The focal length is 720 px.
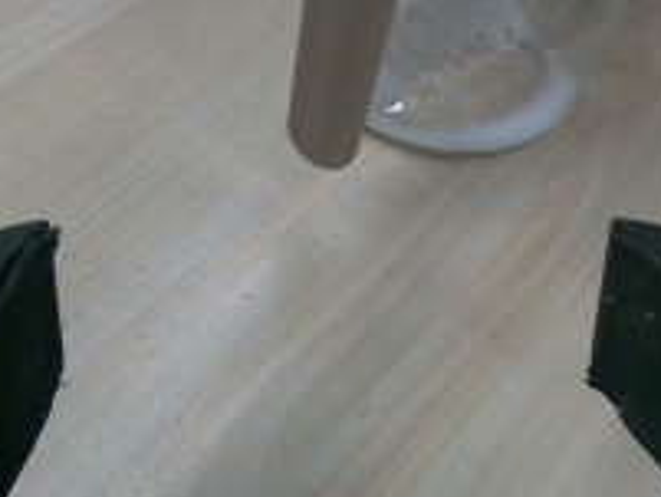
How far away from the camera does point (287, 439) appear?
0.147 m

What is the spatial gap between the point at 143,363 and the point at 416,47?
0.315ft

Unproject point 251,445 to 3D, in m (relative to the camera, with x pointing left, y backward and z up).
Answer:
(0.016, -0.145, -0.039)

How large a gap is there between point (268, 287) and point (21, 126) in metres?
0.081

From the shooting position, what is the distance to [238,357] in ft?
0.509

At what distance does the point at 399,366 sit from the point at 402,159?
0.196ft

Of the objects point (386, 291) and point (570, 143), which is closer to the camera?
point (386, 291)

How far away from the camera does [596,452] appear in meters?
0.154

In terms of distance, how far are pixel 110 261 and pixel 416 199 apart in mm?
78

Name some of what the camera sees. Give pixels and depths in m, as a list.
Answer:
- jar [498,44]: 0.168 m
- beige latch [350,11]: 0.126 m

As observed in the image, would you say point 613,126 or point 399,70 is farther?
point 613,126

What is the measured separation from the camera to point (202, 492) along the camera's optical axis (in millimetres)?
139

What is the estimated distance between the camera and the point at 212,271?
0.545ft

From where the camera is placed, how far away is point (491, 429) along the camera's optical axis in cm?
15.4

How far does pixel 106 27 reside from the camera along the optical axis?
208 millimetres

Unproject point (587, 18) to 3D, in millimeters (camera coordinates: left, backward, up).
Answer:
(-60, -169, 54)

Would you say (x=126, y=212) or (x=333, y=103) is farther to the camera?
(x=126, y=212)

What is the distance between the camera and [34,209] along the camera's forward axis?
0.556 ft
